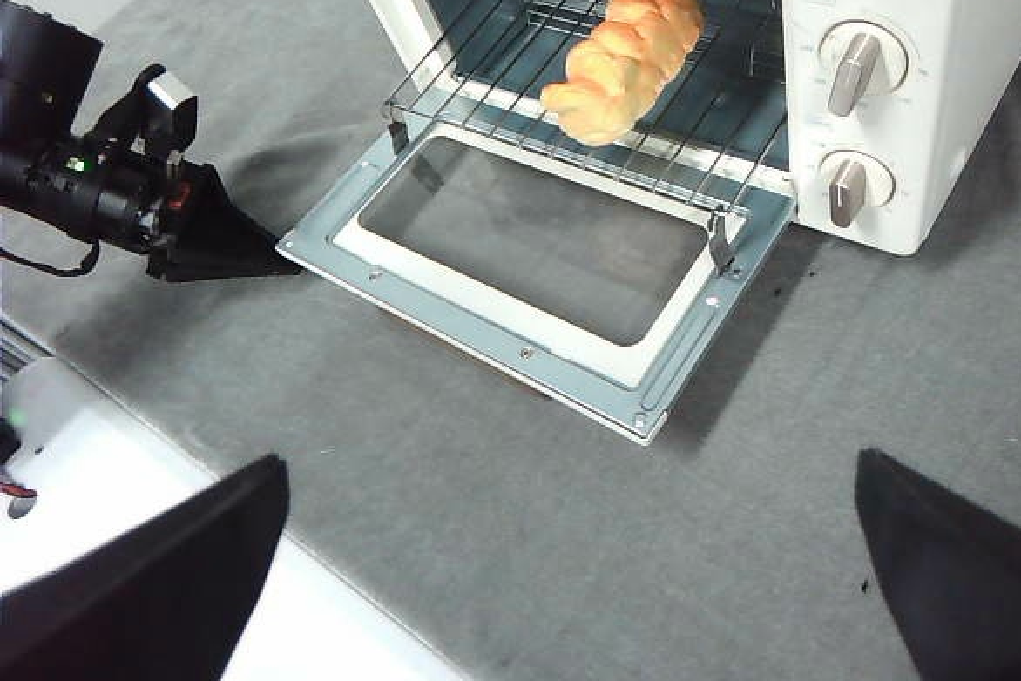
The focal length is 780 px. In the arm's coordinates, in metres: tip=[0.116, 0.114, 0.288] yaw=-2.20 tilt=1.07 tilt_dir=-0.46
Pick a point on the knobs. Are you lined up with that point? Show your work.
Knobs: pixel (849, 63)
Spot straight below the gripper: below the picture
Gap right in the picture ≈ 0.082 m
Gap up in the picture ≈ 0.213 m
Picture right, in the arm's axes = (cos(yaw), sin(yaw)) = (cos(-2.20), sin(-2.20)) = (-0.589, -0.808)
Picture up, in the arm's axes = (-sin(yaw), cos(yaw)) = (0.808, -0.589)
Move = gap right × picture right + gap up × picture up = 0.082 × (-0.589, -0.808) + 0.213 × (0.808, -0.589) = (0.124, -0.192) m
New position = tip + move = (0.116, 0.114) + (0.124, -0.192) = (0.240, -0.078) m
Distance to move = √(0.124² + (-0.192)²) = 0.229 m
Lined up (within 0.02 m)? 0.229 ≥ 0.02, so no
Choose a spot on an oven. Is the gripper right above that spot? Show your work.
Oven: pixel (941, 30)
Spot straight below the gripper: below the picture
Gap right in the picture ≈ 0.115 m
Gap up in the picture ≈ 0.209 m
Picture right, in the arm's axes = (cos(yaw), sin(yaw)) = (cos(-2.20), sin(-2.20)) = (-0.589, -0.808)
Picture up, in the arm's axes = (-sin(yaw), cos(yaw)) = (0.808, -0.589)
Move = gap right × picture right + gap up × picture up = 0.115 × (-0.589, -0.808) + 0.209 × (0.808, -0.589) = (0.101, -0.216) m
New position = tip + move = (0.116, 0.114) + (0.101, -0.216) = (0.217, -0.102) m
Distance to move = √(0.101² + (-0.216)²) = 0.238 m
Lined up (within 0.02 m)? 0.238 ≥ 0.02, so no
